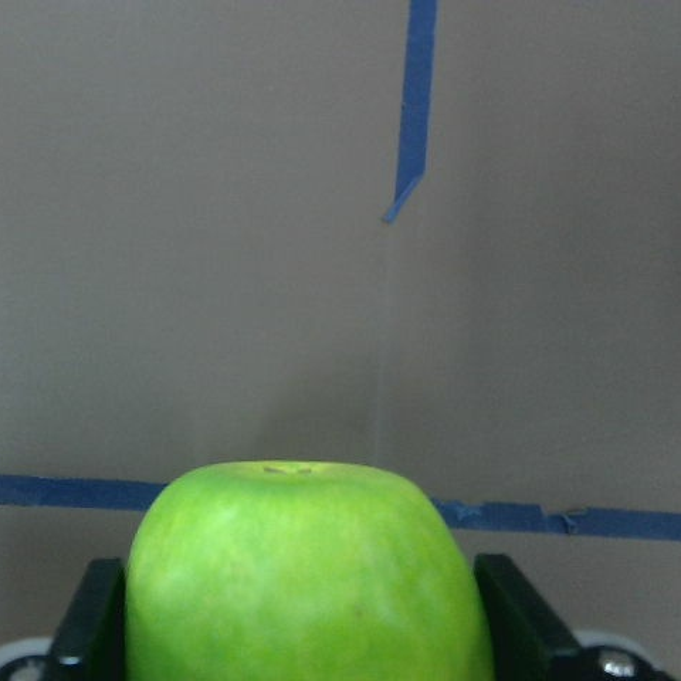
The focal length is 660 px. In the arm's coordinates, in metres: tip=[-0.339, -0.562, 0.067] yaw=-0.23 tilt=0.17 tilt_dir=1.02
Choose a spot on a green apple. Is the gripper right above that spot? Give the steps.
Green apple: pixel (277, 571)
Going straight down, the gripper lands at: (296, 579)
Offset right in the image ≈ -0.005 m
Offset up in the image ≈ 0.004 m
Image right, in the arm's axes = (cos(yaw), sin(yaw)) = (cos(-0.23), sin(-0.23)) = (0.974, -0.228)
Image up, in the arm's axes = (-sin(yaw), cos(yaw)) = (0.228, 0.974)
Move = offset right * image right + offset up * image up = -0.005 * (0.974, -0.228) + 0.004 * (0.228, 0.974) = (-0.004, 0.005) m
Target = tip + move = (-0.339, -0.562) + (-0.004, 0.005) = (-0.343, -0.557) m
Length of the move = sqrt((-0.004)^2 + 0.005^2) = 0.006 m
Lined up (within 0.02 m)? 0.006 < 0.02, so yes
